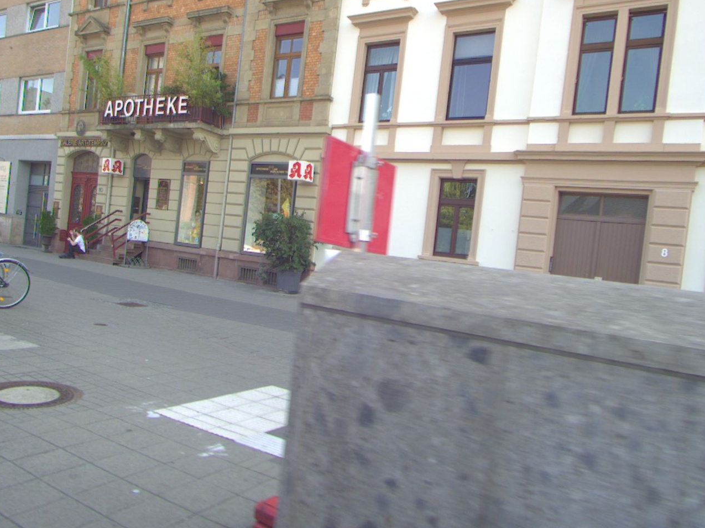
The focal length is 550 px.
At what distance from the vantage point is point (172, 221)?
18.4m

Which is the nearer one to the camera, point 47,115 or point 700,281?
point 700,281

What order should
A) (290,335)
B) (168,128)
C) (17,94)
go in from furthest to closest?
1. (17,94)
2. (168,128)
3. (290,335)

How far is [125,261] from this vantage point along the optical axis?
18123mm

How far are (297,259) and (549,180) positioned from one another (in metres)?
6.51

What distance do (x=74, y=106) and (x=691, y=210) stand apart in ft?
69.1

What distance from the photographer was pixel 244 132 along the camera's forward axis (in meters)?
16.6

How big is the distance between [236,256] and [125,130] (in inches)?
242

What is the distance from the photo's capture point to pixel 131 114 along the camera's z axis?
1796cm

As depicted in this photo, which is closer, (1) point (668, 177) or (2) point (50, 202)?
(1) point (668, 177)

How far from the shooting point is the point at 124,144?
19.6 meters

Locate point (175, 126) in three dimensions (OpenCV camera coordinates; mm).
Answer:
(-5503, -4118, 17003)

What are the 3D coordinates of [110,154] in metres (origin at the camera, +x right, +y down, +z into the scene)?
(-8.91, -3.85, 20.11)

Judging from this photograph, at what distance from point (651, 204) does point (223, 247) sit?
11.7 metres

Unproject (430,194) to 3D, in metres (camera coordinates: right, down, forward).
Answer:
(1.95, -1.68, 13.68)

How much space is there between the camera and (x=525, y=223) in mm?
12262

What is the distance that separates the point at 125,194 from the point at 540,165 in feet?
47.6

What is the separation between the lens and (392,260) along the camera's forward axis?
208 cm

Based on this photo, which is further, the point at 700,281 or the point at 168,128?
the point at 168,128

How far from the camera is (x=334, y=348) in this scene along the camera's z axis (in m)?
8.07

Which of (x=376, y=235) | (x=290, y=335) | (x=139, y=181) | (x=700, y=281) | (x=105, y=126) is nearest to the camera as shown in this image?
(x=376, y=235)

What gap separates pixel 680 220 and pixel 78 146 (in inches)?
794

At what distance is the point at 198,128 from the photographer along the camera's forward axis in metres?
16.5
